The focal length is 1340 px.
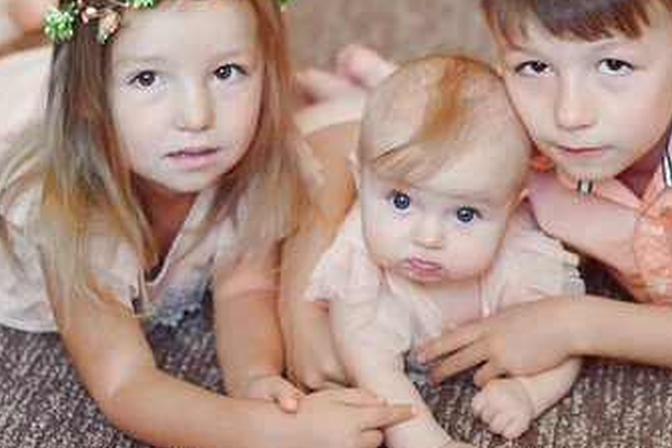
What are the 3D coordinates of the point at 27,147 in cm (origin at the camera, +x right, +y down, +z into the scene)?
(-28, -7, 122)

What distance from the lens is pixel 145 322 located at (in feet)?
4.28

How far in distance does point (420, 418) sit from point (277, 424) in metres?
0.12

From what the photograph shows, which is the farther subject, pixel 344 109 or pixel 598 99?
pixel 344 109

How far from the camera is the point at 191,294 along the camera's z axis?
132 cm

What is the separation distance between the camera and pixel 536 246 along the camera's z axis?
47.7 inches

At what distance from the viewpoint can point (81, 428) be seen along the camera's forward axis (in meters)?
1.18

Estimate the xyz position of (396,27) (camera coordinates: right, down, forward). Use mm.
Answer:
(79, -260, 1767)

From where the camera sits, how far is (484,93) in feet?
3.60

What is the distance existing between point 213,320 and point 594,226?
0.37 m

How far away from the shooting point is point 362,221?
115 centimetres

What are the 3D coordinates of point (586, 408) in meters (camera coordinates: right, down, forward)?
(0.22, 0.16, 1.15)

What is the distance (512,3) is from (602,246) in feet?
0.92

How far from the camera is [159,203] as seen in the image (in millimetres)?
1263

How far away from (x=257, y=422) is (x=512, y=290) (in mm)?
266

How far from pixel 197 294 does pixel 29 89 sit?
0.28 metres

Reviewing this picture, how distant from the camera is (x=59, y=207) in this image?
1166 millimetres

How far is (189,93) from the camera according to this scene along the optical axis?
1106 mm

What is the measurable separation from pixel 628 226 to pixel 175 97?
0.42m

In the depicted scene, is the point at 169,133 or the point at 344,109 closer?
the point at 169,133
